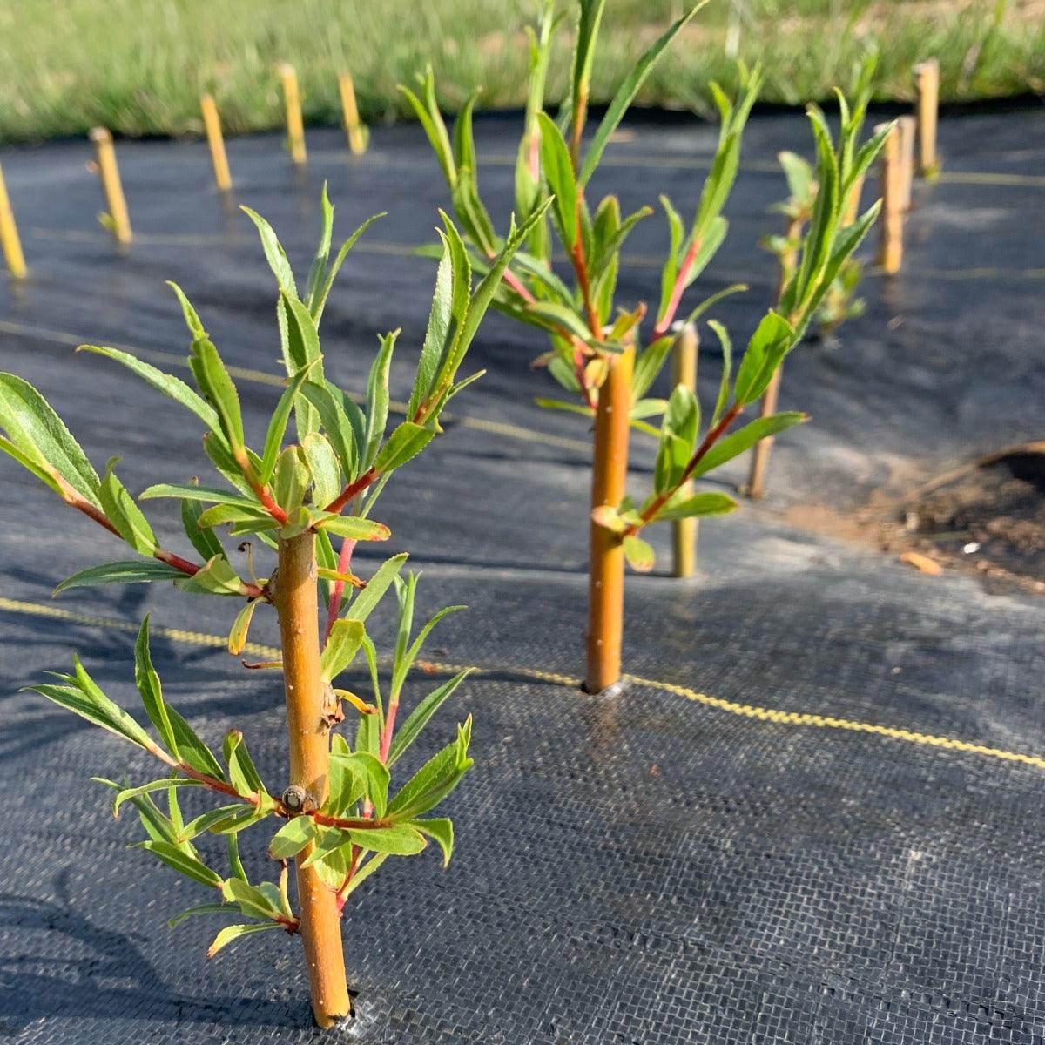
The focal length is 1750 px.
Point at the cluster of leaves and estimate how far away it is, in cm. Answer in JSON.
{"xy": [247, 798], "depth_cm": 62.6}
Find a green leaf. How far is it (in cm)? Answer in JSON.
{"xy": [442, 313], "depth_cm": 55.3}
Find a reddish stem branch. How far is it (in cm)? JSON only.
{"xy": [689, 467], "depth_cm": 82.3}
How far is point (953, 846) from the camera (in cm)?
79.1
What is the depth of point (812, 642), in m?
1.000
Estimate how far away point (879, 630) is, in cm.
101.8
